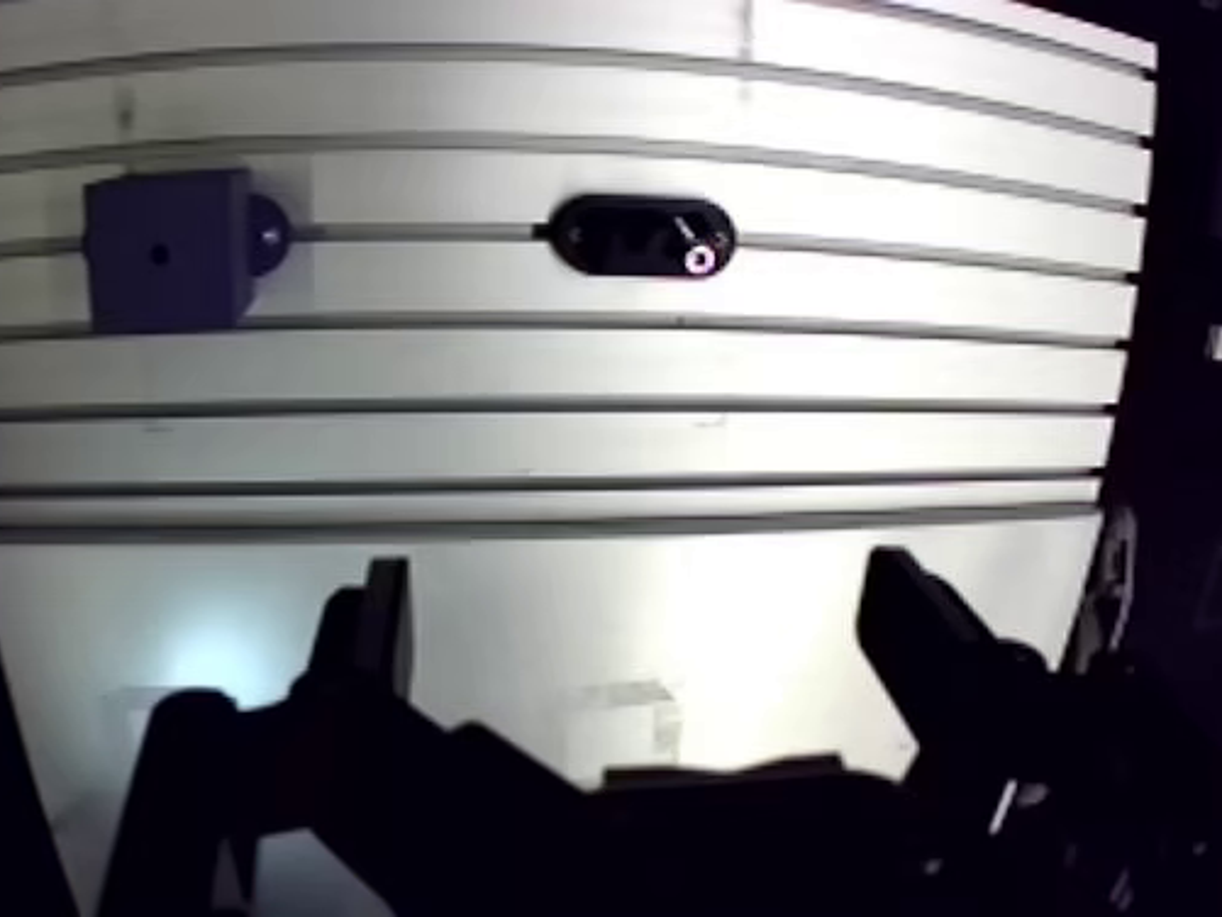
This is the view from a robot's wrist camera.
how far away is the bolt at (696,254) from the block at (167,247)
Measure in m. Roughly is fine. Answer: ~0.28 metres
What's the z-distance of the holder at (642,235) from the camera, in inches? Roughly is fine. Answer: ~20 inches
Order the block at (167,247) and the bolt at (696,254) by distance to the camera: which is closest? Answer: the block
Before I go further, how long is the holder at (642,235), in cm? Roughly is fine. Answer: ~11 centimetres
